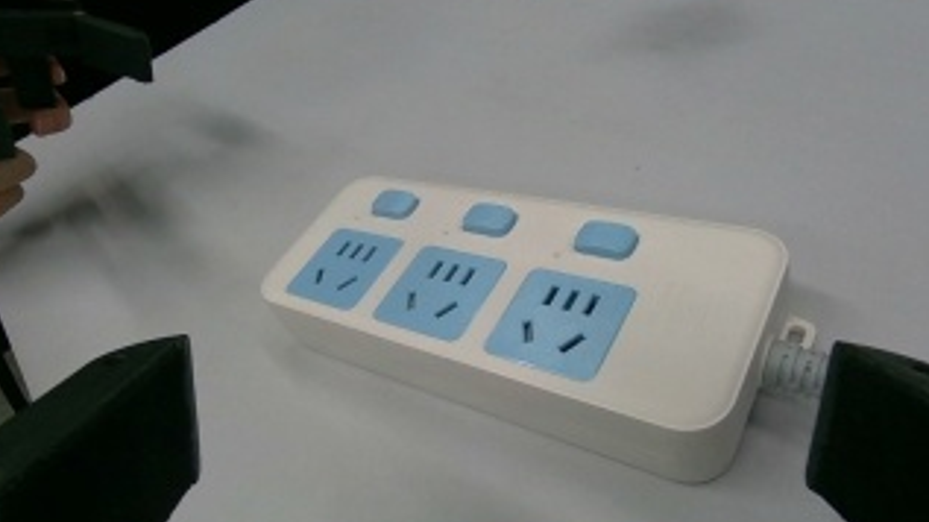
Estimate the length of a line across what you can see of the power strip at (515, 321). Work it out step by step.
True size: about 7.3 cm
Opposite edges: (483, 411), (559, 202)
Apparent size = sqrt((559 - 483)^2 + (411 - 202)^2) = 222 px
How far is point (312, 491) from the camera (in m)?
0.20
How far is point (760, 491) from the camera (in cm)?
16.0
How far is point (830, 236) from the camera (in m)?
0.20
